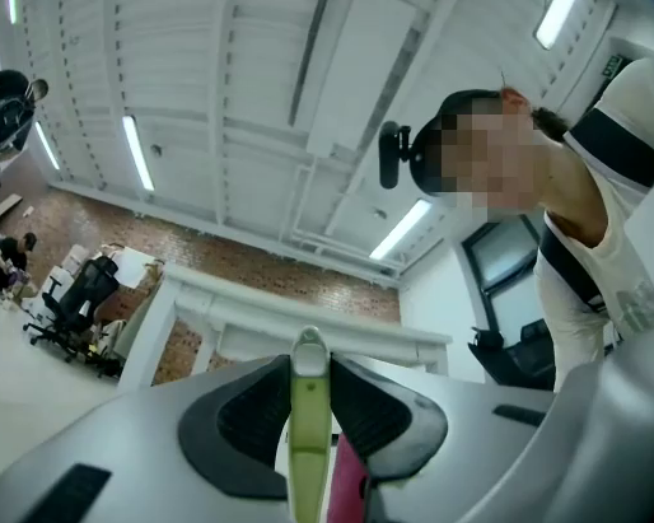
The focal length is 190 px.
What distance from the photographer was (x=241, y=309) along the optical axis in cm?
39.3

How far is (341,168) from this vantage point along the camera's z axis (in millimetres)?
2341

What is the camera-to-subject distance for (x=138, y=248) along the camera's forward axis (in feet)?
7.245

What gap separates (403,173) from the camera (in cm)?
231.2

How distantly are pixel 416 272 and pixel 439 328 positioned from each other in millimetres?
1117

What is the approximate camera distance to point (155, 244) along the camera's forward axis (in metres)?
2.369

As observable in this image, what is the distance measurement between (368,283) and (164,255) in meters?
3.461

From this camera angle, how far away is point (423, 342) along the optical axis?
504 mm

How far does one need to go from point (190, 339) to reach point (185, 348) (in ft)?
0.422

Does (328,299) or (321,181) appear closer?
(321,181)

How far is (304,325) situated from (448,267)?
9.403 ft

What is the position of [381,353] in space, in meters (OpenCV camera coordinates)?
(0.138, 0.228, 0.454)

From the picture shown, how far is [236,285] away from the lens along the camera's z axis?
15.37 inches

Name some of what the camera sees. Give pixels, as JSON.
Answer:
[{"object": "ceiling", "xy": [271, 61]}]

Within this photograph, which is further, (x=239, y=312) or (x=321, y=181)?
(x=321, y=181)

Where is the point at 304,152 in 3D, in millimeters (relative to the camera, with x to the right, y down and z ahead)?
(-251, -1347, 2168)

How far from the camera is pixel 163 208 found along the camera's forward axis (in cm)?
274.7

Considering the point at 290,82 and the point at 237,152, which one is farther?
the point at 237,152
